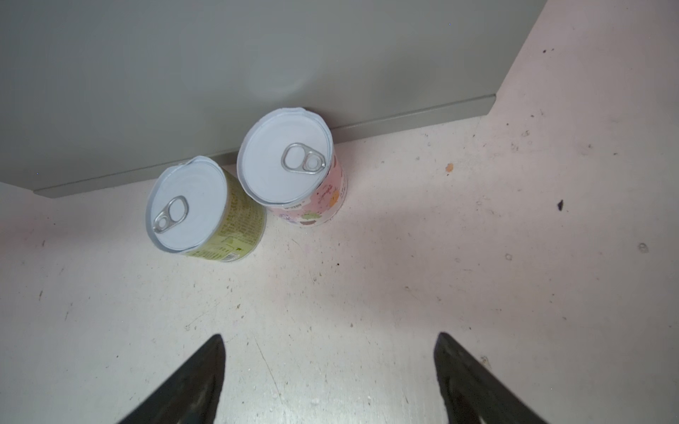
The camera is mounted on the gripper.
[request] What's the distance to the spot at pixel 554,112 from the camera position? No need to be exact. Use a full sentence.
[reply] The scene depth at the spot at pixel 554,112 is 19 cm.
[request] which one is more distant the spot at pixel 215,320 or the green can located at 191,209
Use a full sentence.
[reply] As for the spot at pixel 215,320 and the green can located at 191,209, the farther away is the spot at pixel 215,320.
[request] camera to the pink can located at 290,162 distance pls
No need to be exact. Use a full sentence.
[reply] Seen from the camera, the pink can located at 290,162 lies at a depth of 17 cm.
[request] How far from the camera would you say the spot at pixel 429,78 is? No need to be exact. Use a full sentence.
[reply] The range from the camera to the spot at pixel 429,78 is 17 cm.
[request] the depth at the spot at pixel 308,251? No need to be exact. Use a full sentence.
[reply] From the lens, the spot at pixel 308,251 is about 21 cm away.
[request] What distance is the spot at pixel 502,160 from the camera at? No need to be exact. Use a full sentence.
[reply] The z-distance from the camera to the spot at pixel 502,160 is 19 cm.
